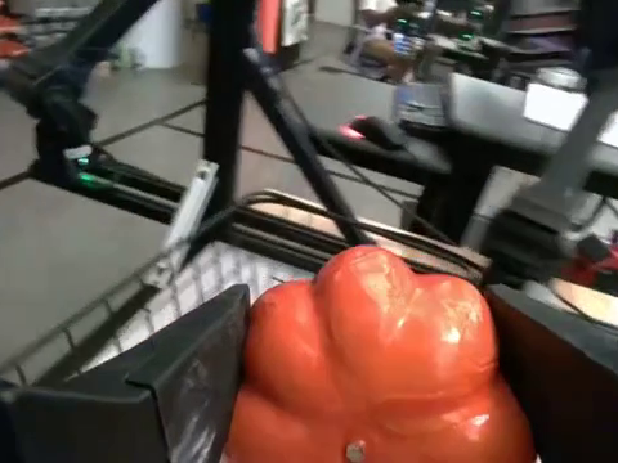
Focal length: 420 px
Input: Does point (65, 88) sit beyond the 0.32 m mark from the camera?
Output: yes
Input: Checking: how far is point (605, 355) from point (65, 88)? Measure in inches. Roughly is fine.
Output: 24 in
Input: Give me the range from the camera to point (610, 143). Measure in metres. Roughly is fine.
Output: 0.76 m
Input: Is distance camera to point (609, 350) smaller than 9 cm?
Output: yes
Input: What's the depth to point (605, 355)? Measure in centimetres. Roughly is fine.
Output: 7 cm
